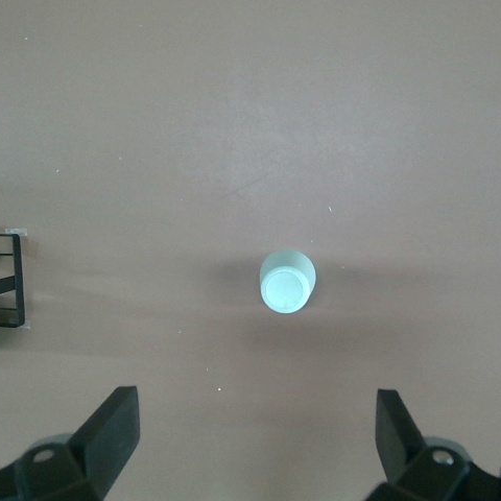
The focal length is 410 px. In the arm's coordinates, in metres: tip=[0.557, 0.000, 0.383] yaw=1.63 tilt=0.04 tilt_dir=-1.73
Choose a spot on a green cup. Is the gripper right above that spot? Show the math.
Green cup: at (286, 283)
Where the gripper would land: (288, 275)
Offset right in the picture ≈ -0.003 m
Offset up in the picture ≈ -0.009 m
Picture right, in the arm's axes = (cos(yaw), sin(yaw)) = (cos(1.63), sin(1.63)) = (-0.059, 0.998)
Picture up, in the arm's axes = (-sin(yaw), cos(yaw)) = (-0.998, -0.059)
Move = offset right · picture right + offset up · picture up = -0.003 · (-0.059, 0.998) + (-0.009) · (-0.998, -0.059) = (0.009, -0.002) m
Target = tip + move = (0.557, 0.000) + (0.009, -0.002) = (0.566, -0.002) m
Length of the move = √(0.009² + (-0.002)²) = 0.009 m
Lined up (within 0.02 m)? 0.009 < 0.02, so yes
